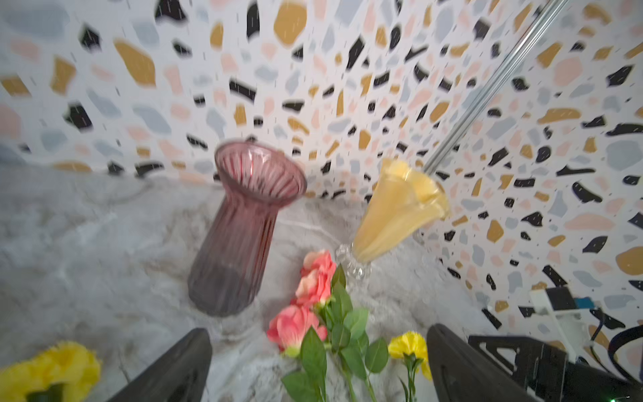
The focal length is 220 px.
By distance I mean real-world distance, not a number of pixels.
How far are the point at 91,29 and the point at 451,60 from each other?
2.357 feet

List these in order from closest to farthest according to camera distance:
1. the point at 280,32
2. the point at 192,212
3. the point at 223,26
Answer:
1. the point at 223,26
2. the point at 280,32
3. the point at 192,212

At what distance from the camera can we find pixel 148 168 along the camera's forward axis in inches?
17.32

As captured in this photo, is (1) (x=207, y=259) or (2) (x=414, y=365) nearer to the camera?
(1) (x=207, y=259)

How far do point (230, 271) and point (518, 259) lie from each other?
74.4cm

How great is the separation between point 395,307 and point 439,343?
0.440m

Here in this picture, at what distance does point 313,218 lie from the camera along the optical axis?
0.578 m

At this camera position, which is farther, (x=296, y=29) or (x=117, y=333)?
(x=296, y=29)

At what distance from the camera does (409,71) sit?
1.814 ft

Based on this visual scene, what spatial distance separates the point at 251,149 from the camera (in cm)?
24.8

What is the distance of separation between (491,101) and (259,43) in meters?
0.689

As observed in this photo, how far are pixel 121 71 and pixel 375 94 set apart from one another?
1.609 ft

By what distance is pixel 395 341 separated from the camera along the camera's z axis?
0.377 metres

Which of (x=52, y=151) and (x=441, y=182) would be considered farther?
(x=441, y=182)

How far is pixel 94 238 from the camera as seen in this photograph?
0.321 m

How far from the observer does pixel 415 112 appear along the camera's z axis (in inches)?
25.52

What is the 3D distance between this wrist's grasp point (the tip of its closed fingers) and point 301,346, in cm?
23.8

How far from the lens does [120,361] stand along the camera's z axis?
24.6 cm

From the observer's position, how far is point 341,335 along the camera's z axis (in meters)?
0.353

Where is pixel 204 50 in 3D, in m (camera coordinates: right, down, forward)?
(-0.180, -0.237, 0.359)

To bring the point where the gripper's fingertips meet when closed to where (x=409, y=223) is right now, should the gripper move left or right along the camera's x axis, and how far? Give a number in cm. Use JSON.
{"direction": "right", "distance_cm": 15.6}

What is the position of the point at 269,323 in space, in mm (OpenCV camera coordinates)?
(-74, 164, 345)

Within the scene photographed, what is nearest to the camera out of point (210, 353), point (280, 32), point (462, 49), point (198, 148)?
point (210, 353)

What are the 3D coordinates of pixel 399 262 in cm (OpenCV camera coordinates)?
(22.1, 13.4, 60.7)

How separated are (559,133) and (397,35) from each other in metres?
0.475

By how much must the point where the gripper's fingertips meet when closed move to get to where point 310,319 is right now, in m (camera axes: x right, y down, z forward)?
(-0.010, 0.099, 0.230)

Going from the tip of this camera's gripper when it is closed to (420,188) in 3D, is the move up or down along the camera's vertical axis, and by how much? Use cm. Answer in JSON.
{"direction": "up", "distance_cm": 8.8}
